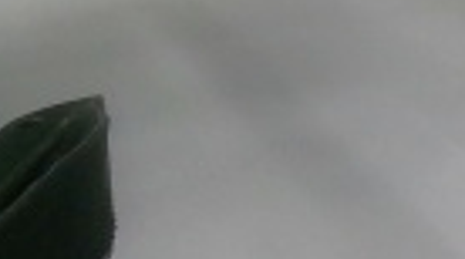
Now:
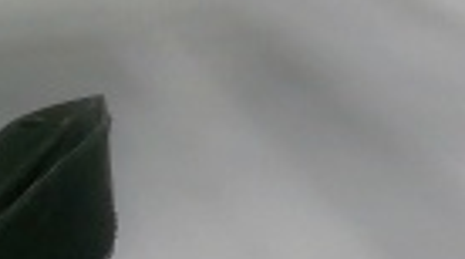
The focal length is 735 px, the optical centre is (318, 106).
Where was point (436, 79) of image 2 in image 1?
[444, 72]
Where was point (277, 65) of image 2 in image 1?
[283, 59]
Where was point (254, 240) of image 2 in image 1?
[259, 238]
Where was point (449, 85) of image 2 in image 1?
[458, 79]
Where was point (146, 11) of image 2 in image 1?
[151, 6]
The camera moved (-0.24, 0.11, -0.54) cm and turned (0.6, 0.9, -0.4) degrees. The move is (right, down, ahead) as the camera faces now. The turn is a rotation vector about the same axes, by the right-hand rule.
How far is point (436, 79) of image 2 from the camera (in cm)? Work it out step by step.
Same point in image 1: (444, 72)
Lens distortion: small
Corrected for the turn = (444, 72) rotated by (-0.6, -0.9, 0.4) degrees = (432, 81)
Shift in x = 432 − 436 = -4 px, too small to triangulate
Depth ≈ 36.0 cm
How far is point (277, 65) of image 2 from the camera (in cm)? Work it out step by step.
Same point in image 1: (283, 59)
Lens distortion: small
Corrected for the turn = (283, 59) rotated by (-0.6, -0.9, 0.4) degrees = (272, 66)
Shift in x = 272 − 277 = -5 px, too small to triangulate
Depth ≈ 38.1 cm
